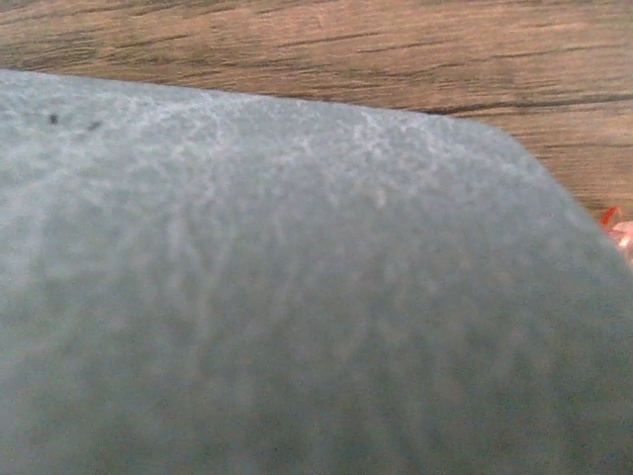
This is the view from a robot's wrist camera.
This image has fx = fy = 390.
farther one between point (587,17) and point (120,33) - point (120,33)
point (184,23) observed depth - 82 mm
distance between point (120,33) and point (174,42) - 14 mm
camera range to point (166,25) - 83 mm
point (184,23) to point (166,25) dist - 4 mm
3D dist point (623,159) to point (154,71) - 98 mm
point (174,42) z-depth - 84 mm
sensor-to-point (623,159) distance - 71 mm
